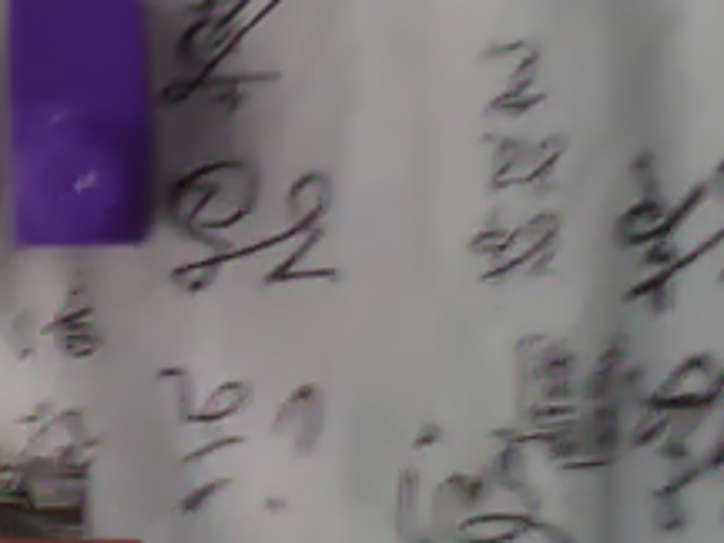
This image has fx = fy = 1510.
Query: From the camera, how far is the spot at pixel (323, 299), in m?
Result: approximately 0.37 m
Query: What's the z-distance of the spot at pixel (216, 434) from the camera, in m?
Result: approximately 0.37 m
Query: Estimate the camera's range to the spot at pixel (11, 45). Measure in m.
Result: approximately 0.33 m
